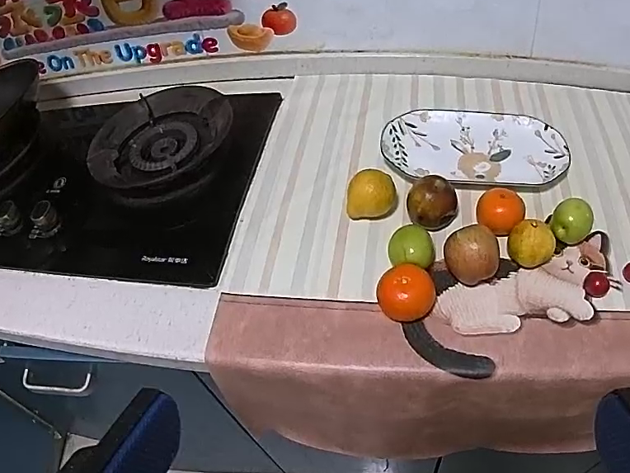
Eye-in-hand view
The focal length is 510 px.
Q: Length of the floral plate located at <462, 145>?
1: 282 millimeters
2: 490 millimeters
3: 163 millimeters
A: 1
Q: Please check if the orange located at <406, 295>'s width goes beyond 40 millimeters.
1: Yes
2: No
A: 1
Q: Tell me how far into the scene the floral plate located at <462, 145> sits, measured from the camera.
1: 523 millimeters
2: 746 millimeters
3: 257 millimeters
4: 366 millimeters
A: 2
Q: How far into the scene is the orange located at <406, 295>, counting from the camera?
1: 543 millimeters
2: 1064 millimeters
3: 2086 millimeters
4: 277 millimeters
A: 1
Q: Along the viewing direction, how far away is the black stove located at <155, 213>?
1: 1080 millimeters
2: 678 millimeters
3: 1718 millimeters
A: 2
